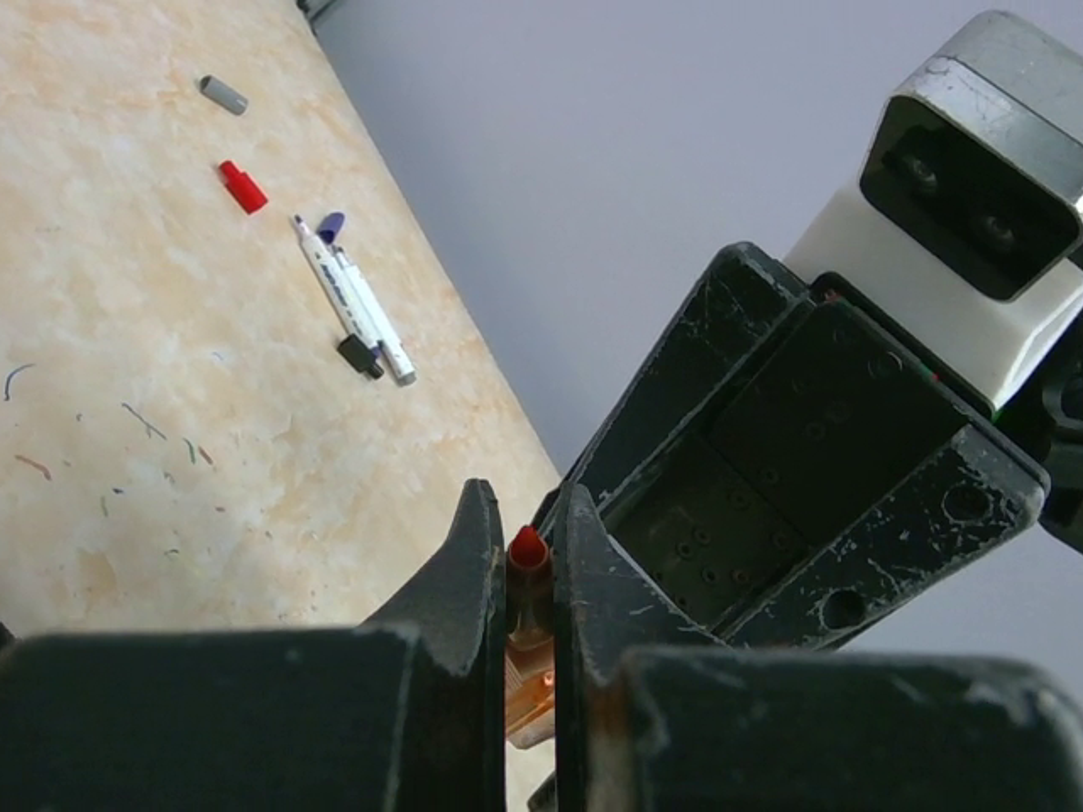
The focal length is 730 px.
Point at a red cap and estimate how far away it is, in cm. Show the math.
Position in the image: (241, 185)
Opposite edges: (222, 163), (259, 209)
Span in the image = √((259 − 222)² + (209 − 163)²) = 59 px
Real span ≈ 3.5 cm
Depth = focal length × real span ÷ span in the image = 730 × 3.5 ÷ 59 = 43.3 cm
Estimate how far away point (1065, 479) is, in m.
0.21
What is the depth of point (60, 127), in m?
0.37
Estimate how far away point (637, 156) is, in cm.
67.1
